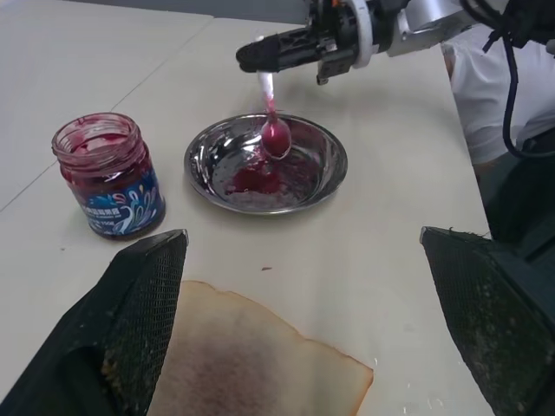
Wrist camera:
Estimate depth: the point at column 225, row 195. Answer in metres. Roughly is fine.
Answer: 0.29 m
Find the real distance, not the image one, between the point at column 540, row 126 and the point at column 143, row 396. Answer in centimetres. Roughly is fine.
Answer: 100 cm
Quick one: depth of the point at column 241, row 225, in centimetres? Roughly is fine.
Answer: 27 cm
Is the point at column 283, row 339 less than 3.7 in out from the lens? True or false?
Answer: false
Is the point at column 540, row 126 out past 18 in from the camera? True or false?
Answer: true
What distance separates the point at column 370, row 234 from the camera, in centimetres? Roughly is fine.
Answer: 27 cm
